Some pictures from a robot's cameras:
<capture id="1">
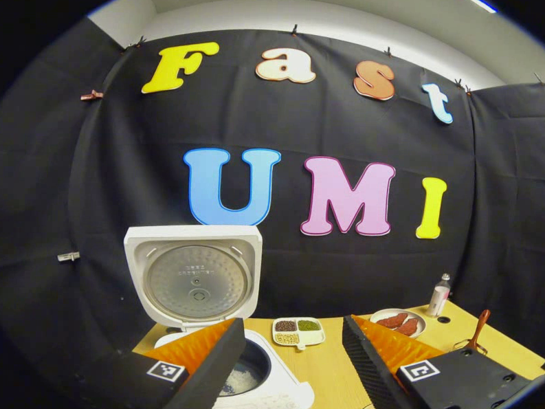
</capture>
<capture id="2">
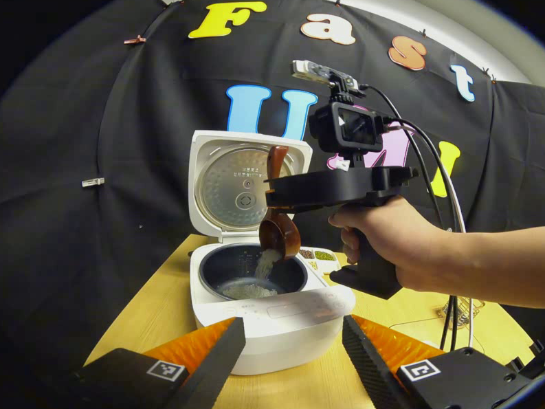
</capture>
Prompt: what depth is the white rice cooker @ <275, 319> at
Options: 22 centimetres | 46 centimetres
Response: 22 centimetres

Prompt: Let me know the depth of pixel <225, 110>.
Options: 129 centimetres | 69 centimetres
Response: 69 centimetres

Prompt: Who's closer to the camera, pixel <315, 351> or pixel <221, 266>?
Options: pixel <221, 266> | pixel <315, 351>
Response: pixel <315, 351>

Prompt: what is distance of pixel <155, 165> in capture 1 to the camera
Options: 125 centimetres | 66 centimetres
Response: 66 centimetres

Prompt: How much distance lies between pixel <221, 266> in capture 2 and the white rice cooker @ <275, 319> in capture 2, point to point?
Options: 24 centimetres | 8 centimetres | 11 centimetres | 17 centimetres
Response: 24 centimetres

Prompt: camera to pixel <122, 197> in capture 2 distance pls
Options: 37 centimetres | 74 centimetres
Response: 74 centimetres

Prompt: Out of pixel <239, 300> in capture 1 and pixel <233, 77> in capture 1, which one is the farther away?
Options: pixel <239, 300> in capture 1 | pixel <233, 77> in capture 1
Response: pixel <233, 77> in capture 1

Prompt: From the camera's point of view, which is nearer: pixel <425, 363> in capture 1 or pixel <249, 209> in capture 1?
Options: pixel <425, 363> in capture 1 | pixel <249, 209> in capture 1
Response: pixel <425, 363> in capture 1

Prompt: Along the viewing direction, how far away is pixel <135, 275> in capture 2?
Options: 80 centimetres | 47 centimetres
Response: 80 centimetres

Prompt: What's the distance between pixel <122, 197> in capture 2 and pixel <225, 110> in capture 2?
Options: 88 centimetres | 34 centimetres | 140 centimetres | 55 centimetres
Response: 55 centimetres

